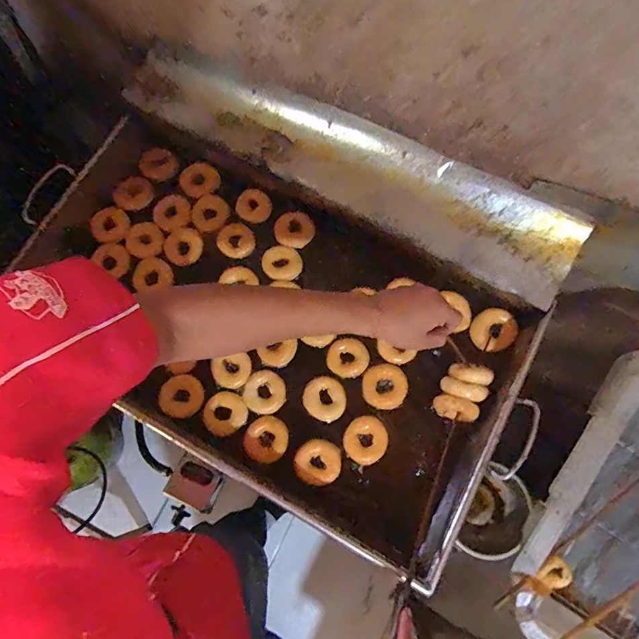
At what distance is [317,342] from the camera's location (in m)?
0.758

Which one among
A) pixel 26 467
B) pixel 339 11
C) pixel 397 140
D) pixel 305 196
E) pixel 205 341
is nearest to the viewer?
pixel 26 467

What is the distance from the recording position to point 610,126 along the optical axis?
1.608 ft

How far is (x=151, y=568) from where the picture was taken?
455mm

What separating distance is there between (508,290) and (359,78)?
1.283ft

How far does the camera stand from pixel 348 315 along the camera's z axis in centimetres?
53.1

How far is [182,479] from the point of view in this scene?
0.844 metres

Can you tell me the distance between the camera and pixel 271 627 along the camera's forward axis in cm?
133.9

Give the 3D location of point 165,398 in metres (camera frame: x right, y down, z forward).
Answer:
(-0.262, 0.135, 0.737)

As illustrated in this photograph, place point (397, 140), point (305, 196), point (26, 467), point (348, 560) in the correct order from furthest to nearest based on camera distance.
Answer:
point (348, 560) > point (305, 196) > point (397, 140) > point (26, 467)

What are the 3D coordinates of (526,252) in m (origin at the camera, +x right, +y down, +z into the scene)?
(0.330, -0.106, 0.677)

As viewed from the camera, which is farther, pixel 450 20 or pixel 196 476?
pixel 196 476

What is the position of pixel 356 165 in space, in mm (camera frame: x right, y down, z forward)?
(65, -265, 734)

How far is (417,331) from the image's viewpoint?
0.560 meters

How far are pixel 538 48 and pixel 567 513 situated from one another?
58.8cm

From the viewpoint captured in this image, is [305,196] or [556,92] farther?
[305,196]

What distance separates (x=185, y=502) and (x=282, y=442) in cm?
27.9

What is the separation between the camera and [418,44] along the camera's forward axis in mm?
521

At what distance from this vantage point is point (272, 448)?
0.712m

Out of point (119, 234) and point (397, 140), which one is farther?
point (119, 234)

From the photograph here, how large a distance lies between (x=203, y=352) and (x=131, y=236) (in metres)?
0.438

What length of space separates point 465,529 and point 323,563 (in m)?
0.635

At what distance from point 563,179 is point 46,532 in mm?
687
